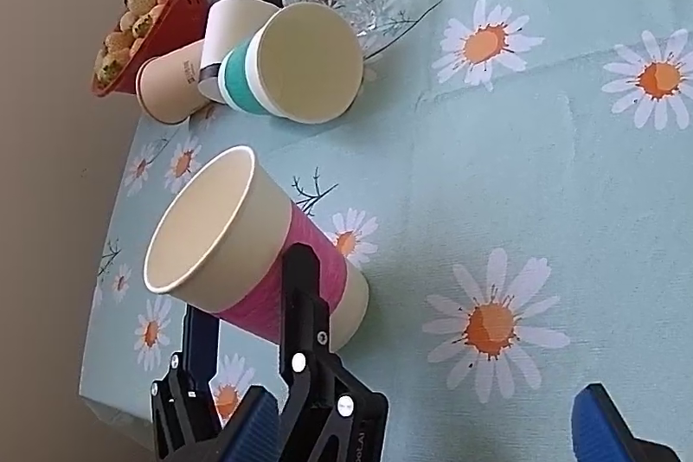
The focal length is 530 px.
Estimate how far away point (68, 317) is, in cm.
70.7
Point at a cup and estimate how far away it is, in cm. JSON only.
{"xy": [218, 245], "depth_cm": 19.3}
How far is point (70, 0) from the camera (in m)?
0.695
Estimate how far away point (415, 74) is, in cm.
30.0
